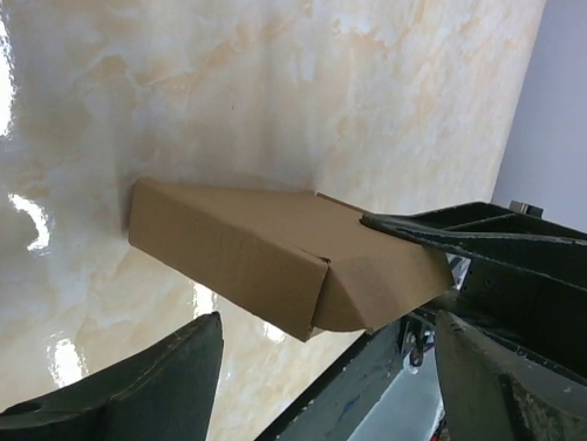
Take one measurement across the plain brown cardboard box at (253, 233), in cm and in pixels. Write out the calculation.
Real size ≈ 10.5 cm
Edges: (151, 179), (403, 314)
Size in the image = sqrt((403 - 151)^2 + (314 - 179)^2) = 286 px
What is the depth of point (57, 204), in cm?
14.7
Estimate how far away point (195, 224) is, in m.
0.157
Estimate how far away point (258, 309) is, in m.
0.148
